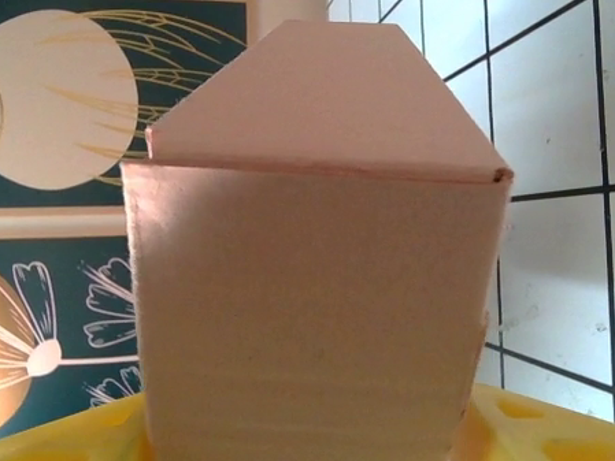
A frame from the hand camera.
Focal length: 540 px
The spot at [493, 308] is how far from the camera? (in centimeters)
about 37.3 centimeters
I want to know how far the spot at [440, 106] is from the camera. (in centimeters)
about 8.0 centimeters
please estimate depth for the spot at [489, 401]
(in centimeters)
about 8.3 centimeters
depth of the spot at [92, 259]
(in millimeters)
about 762 millimeters
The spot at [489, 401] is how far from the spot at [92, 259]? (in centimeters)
about 75.7 centimeters
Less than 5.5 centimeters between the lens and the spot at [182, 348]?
no
